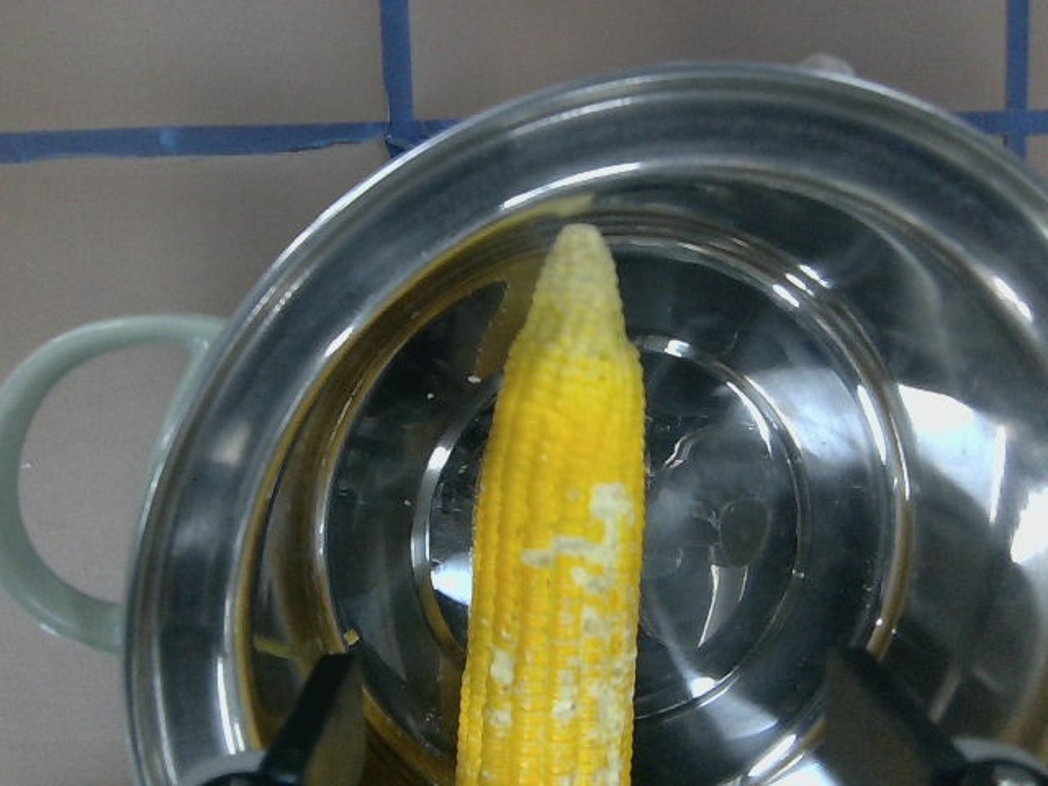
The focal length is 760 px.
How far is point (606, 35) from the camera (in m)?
0.27
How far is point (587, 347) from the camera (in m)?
0.20
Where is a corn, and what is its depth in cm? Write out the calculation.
Position in the image: (547, 680)
Edges: (476, 502), (642, 511)
Size in pixels = √((642 - 476)² + (511 - 502)²) = 166 px
Physical size ≈ 4.4 cm
Depth = focal length · physical size / size in pixels = 760 · 4.4 / 166 = 20.1 cm
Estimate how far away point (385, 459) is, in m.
0.23
